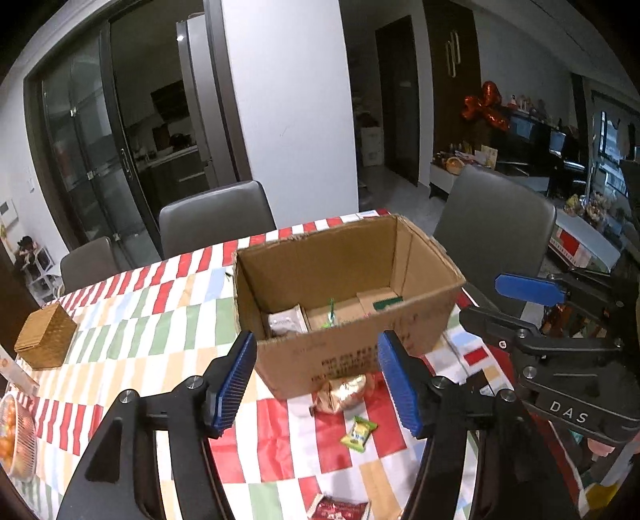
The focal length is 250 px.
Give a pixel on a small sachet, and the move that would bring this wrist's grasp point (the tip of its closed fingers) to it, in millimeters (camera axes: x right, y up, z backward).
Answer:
(358, 433), offset (48, -152, -107)

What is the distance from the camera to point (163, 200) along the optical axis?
2918 mm

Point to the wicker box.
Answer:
(46, 336)

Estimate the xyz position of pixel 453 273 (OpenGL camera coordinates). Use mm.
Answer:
(147, -1, -238)

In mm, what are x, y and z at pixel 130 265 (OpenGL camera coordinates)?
(-1421, 55, -1481)

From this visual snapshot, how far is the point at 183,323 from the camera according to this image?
0.42 meters

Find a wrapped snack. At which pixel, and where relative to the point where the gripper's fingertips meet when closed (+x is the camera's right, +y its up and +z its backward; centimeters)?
(345, 394), offset (3.1, -9.9, -11.4)

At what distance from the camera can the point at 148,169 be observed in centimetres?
256.3

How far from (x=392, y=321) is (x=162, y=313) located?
1.510ft

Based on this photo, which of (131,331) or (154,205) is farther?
(154,205)

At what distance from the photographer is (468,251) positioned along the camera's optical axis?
0.69m

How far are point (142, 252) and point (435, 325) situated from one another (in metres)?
1.91

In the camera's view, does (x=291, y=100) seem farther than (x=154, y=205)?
No

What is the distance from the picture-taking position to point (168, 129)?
8.589 feet

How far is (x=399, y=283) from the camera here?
38.0cm

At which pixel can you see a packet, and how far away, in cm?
[286,322], 34.9 cm

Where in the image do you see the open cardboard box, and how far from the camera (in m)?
[344,304], 0.402 m

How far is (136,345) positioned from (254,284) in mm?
307

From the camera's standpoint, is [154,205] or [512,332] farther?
[154,205]

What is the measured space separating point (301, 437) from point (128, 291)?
57.8cm

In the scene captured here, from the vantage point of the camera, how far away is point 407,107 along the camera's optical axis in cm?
227.6

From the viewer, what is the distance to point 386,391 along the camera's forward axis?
0.943ft
